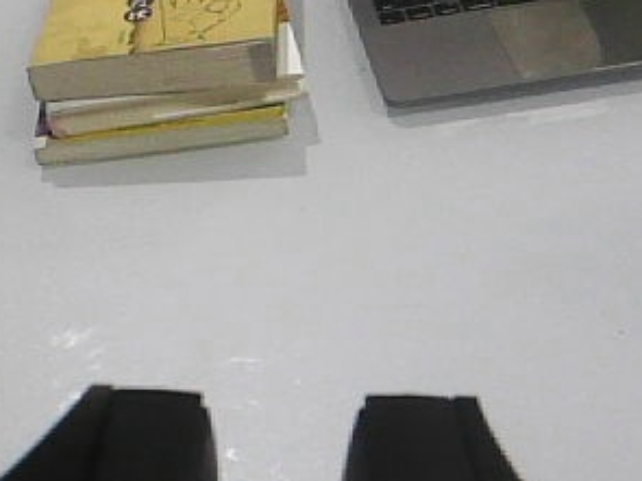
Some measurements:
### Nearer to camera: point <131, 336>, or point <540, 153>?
point <131, 336>

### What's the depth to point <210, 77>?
approximately 24.4 inches

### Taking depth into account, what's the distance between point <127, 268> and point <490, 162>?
approximately 8.4 inches

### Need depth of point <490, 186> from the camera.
approximately 23.5 inches

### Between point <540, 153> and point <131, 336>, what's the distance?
approximately 10.1 inches

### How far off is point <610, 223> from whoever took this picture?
approximately 22.4 inches

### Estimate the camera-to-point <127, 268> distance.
approximately 22.3 inches

